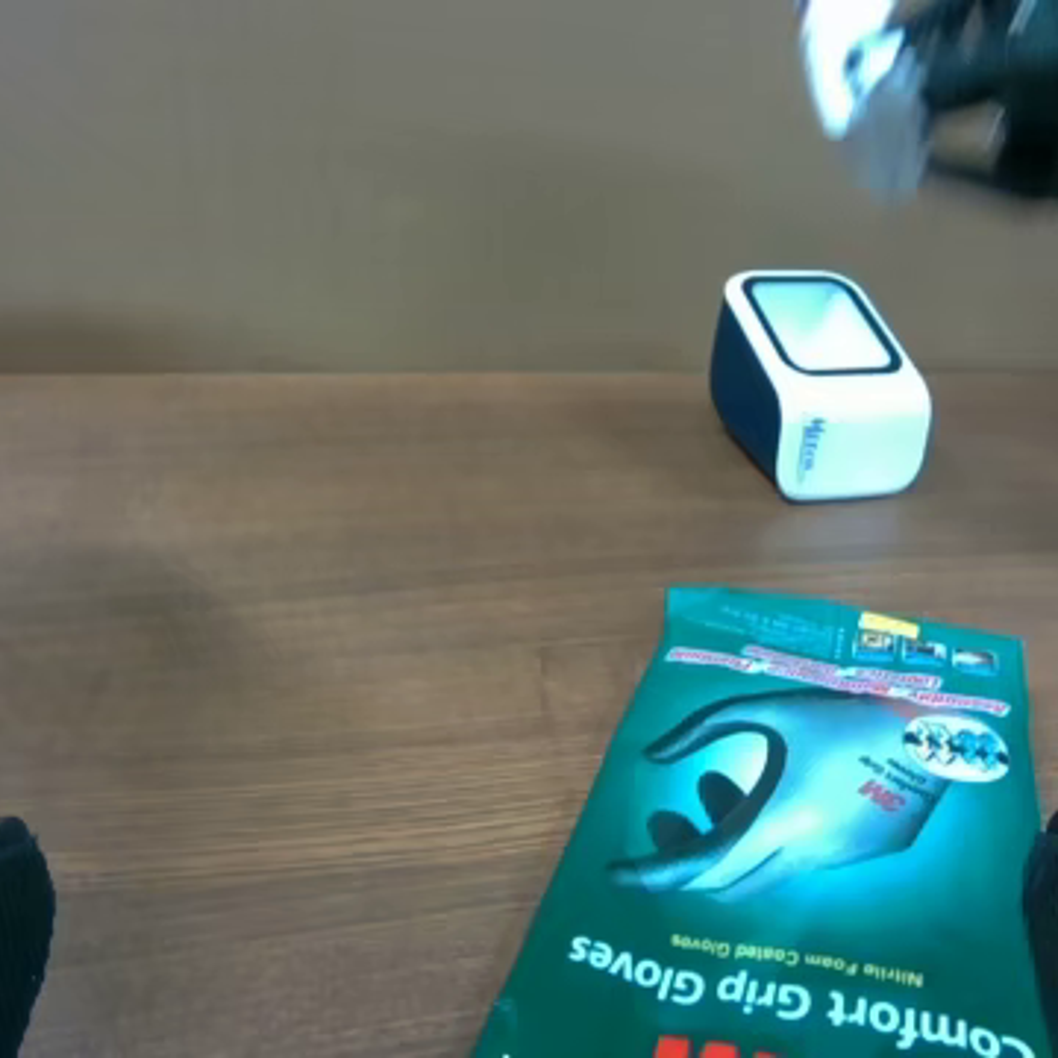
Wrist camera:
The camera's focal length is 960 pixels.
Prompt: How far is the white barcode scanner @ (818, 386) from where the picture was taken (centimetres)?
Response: Estimated at 47.9 cm.

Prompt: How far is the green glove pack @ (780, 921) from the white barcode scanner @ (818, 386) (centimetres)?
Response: ~29.4 cm

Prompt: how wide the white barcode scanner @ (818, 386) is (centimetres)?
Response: 11.3 cm wide.

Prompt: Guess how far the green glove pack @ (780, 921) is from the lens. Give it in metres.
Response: Its depth is about 0.256 m.

